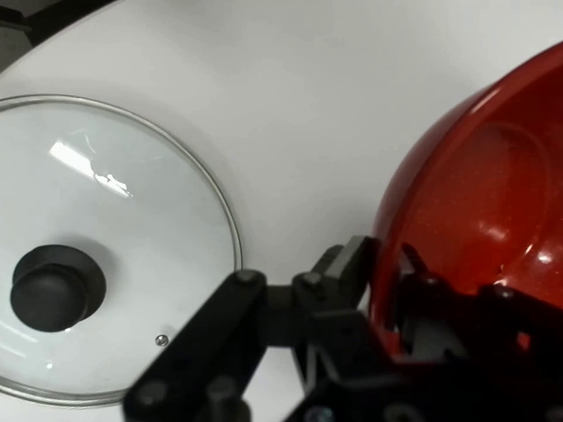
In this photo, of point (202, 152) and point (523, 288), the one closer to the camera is point (523, 288).
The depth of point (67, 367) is 352 millimeters.
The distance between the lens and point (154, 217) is 318 millimeters.
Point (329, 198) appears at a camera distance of 330 millimeters.
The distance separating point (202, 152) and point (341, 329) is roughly 232 millimeters.
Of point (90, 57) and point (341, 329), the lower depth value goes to point (341, 329).
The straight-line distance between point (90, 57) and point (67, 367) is 243 millimeters.
